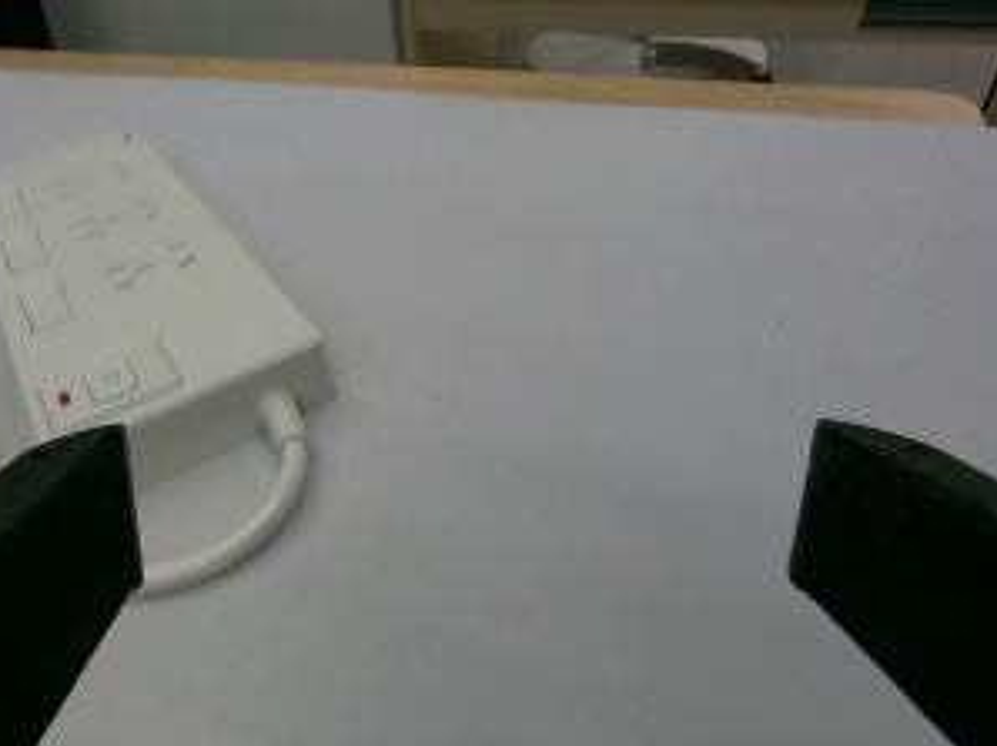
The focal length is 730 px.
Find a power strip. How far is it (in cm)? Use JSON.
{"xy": [158, 332], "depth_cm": 22.8}
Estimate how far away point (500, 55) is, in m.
1.908
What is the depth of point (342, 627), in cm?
17.5
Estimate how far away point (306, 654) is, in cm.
17.1
